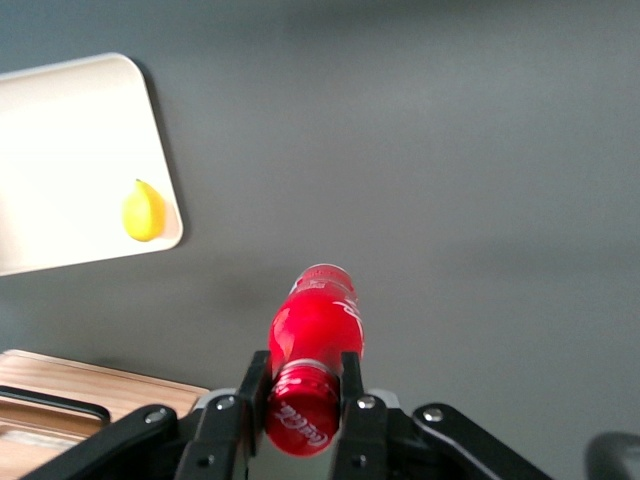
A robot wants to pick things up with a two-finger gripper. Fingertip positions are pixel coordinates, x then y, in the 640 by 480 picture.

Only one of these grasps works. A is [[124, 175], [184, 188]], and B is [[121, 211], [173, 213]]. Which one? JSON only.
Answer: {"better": "B", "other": "slips"}

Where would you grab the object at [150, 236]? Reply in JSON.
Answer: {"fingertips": [[118, 206], [176, 212]]}

